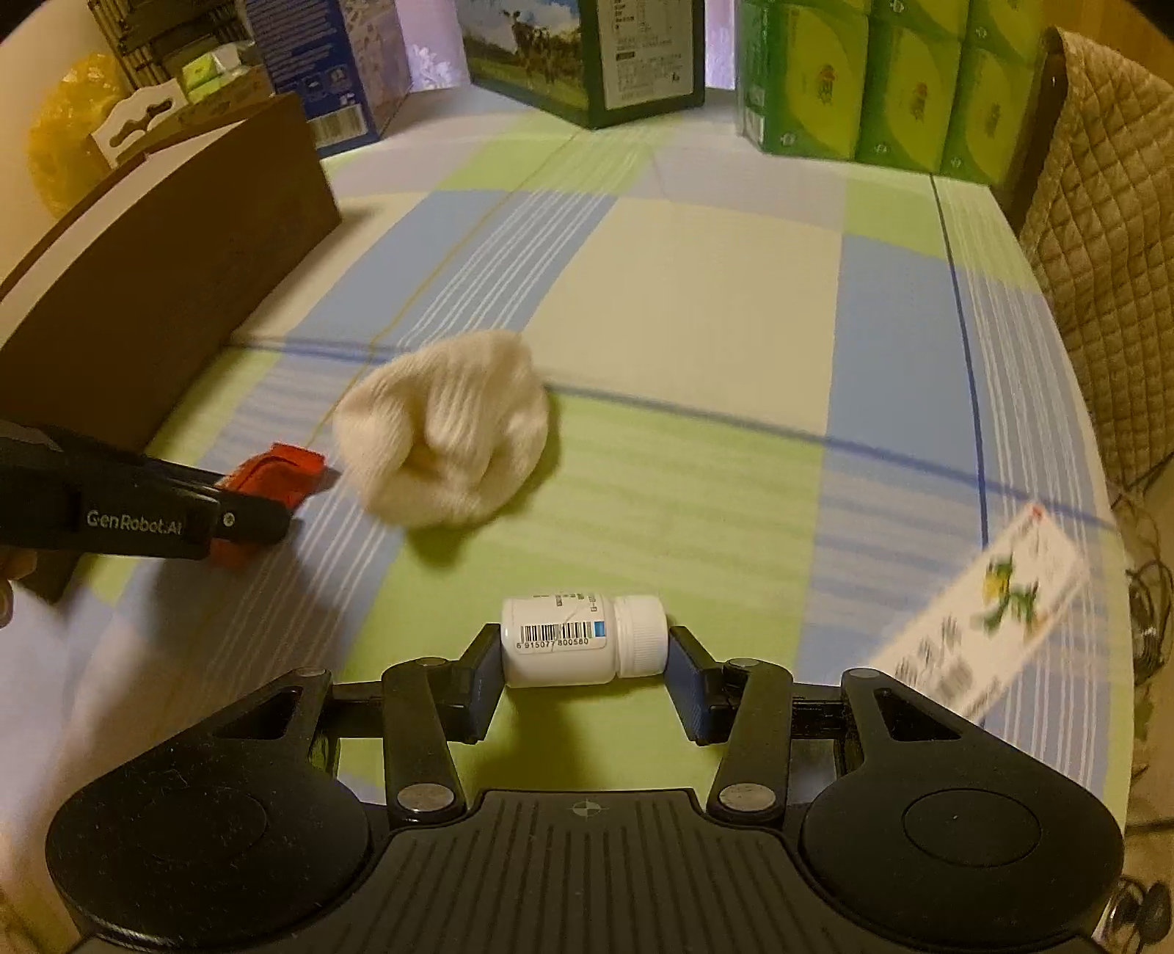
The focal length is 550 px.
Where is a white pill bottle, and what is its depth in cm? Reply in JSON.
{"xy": [564, 637], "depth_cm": 13.3}
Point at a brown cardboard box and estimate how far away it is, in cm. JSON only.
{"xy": [144, 279], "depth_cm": 21.5}
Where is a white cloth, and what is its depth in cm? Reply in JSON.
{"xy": [442, 432], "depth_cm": 17.7}
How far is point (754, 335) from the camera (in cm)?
24.4
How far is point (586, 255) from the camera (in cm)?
28.8
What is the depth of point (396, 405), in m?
0.172
